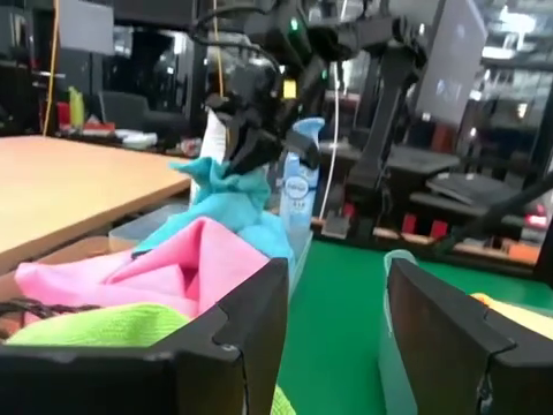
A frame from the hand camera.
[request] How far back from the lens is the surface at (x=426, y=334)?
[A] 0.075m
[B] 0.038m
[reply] A
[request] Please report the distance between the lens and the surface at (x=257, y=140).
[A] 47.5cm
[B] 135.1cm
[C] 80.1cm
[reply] A
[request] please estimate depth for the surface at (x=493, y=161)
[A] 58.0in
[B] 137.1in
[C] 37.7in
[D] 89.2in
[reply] B
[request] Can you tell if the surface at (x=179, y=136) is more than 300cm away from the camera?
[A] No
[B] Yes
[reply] A
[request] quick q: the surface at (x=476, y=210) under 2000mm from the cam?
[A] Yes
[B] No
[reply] A
